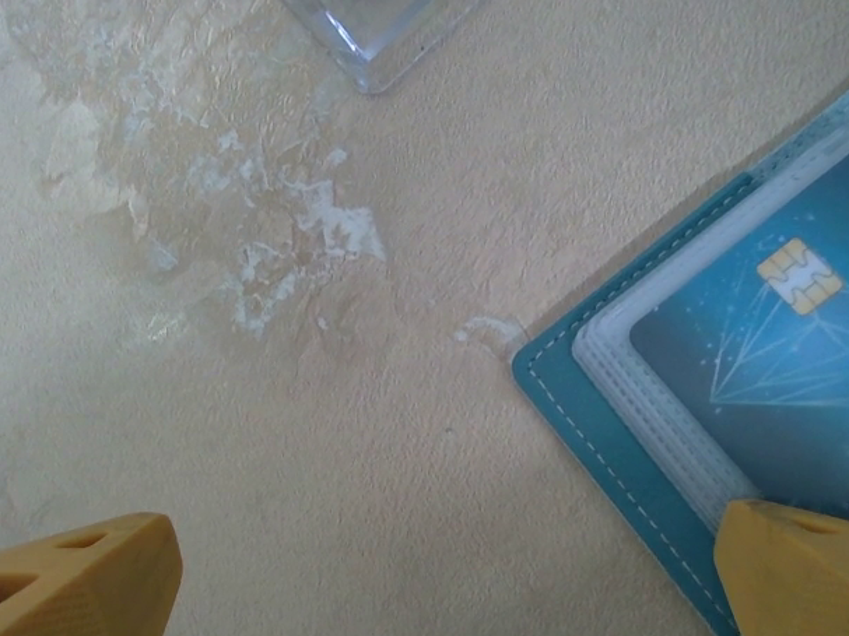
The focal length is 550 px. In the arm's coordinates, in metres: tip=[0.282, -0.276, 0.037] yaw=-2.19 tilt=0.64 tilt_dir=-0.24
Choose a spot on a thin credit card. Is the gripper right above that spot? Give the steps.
Thin credit card: pixel (771, 343)
Spot straight below the gripper: (469, 508)
Error right in the picture ~ 0.056 m
Error up in the picture ~ 0.032 m
Picture right, in the arm's axes = (cos(yaw), sin(yaw)) = (cos(-2.19), sin(-2.19)) = (-0.580, -0.814)
Picture up, in the arm's axes = (-sin(yaw), cos(yaw)) = (0.814, -0.580)
Move = error right * picture right + error up * picture up = 0.056 * (-0.580, -0.814) + 0.032 * (0.814, -0.580) = (-0.006, -0.064) m
New position = tip + move = (0.282, -0.276) + (-0.006, -0.064) = (0.276, -0.340) m
Length of the move = sqrt((-0.006)**2 + (-0.064)**2) = 0.064 m
Lined up (within 0.02 m)? 0.064 >= 0.02, so no
